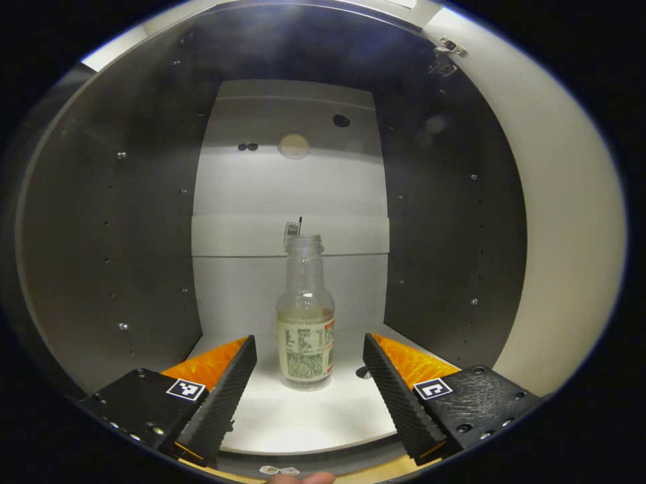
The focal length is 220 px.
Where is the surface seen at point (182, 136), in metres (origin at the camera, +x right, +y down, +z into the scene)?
(-0.198, -0.172, 0.222)

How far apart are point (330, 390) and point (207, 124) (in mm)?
522

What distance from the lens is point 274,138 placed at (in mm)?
343

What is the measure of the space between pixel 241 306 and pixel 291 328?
18.2 cm

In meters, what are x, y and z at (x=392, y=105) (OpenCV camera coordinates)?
(0.140, -0.305, 0.329)

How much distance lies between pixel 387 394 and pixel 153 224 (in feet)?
0.895

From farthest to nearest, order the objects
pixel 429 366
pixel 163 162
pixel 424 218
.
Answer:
1. pixel 424 218
2. pixel 163 162
3. pixel 429 366

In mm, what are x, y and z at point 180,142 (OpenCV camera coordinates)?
(-198, -160, 223)

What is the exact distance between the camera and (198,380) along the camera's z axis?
72 millimetres

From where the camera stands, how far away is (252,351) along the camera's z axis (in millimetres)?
127

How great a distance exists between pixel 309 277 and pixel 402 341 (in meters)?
0.245

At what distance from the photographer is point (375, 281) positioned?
389 mm

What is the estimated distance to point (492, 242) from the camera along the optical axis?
180mm

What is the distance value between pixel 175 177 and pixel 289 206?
18.8 cm

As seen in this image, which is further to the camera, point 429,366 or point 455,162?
point 455,162

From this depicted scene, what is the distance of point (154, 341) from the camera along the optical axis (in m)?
0.155

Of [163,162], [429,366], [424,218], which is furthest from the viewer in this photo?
[424,218]

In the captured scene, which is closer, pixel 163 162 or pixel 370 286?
pixel 163 162

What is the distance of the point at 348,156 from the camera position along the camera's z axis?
37.5 centimetres

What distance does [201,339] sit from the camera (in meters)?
0.292

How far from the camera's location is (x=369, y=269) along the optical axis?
38.5 centimetres

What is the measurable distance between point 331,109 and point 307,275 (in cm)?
38.9

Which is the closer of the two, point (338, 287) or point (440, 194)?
point (440, 194)
